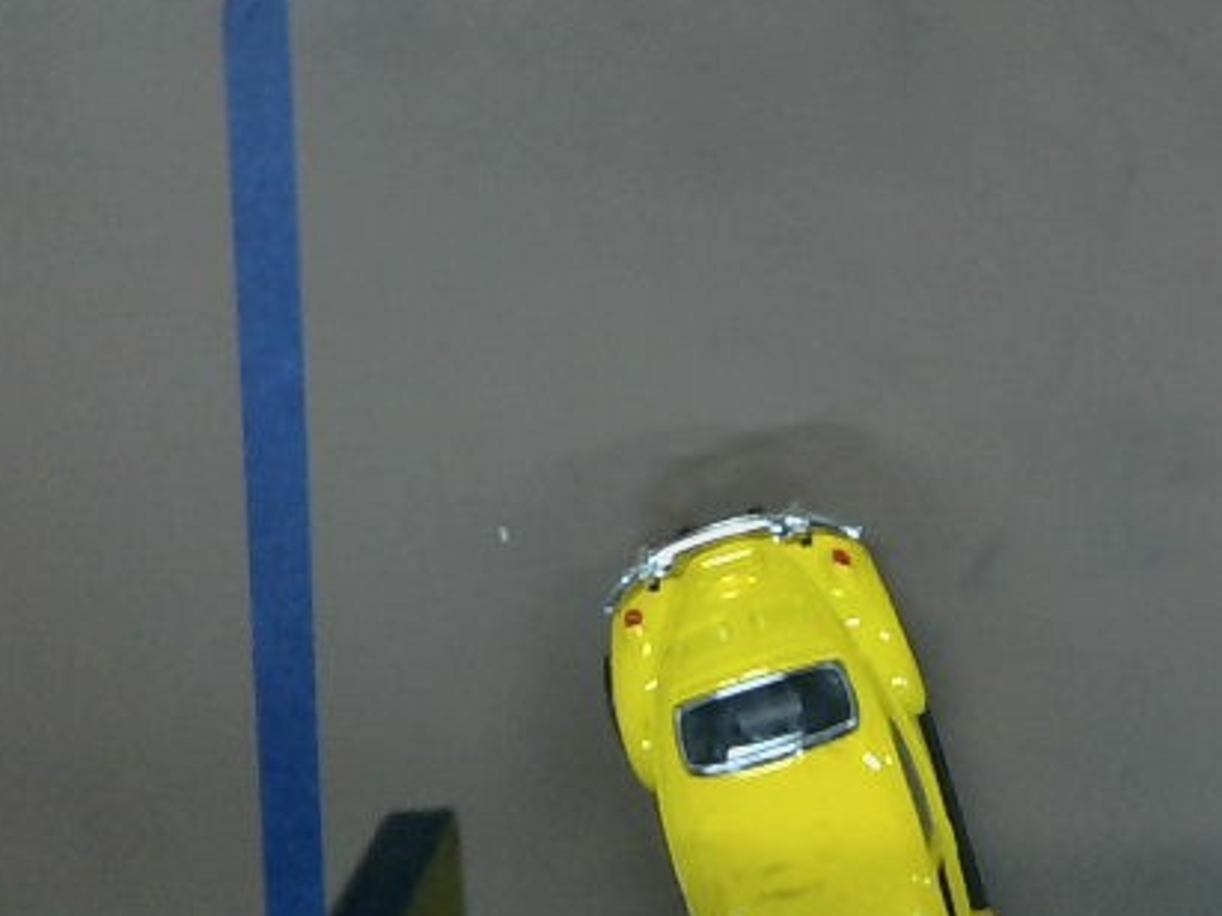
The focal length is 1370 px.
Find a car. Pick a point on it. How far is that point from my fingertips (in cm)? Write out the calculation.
Where the fingertips would meet: pixel (875, 844), depth ≈ 16.0 cm
Car: pixel (768, 694), depth ≈ 19.9 cm
Forward = object depth - fingertip depth = 19.9 - 16.0 = 3.9 cm
Right of the fingertips ≈ -1.3 cm
Down from the fingertips ≈ -0.7 cm
Distance = sqrt(forward^2 + right^2 + down^2) = sqrt(3.9^2 + (-1.3)^2 + (-0.7)^2) = 4.2 cm
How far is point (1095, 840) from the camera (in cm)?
23.4
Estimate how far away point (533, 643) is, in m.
0.227
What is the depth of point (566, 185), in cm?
21.5
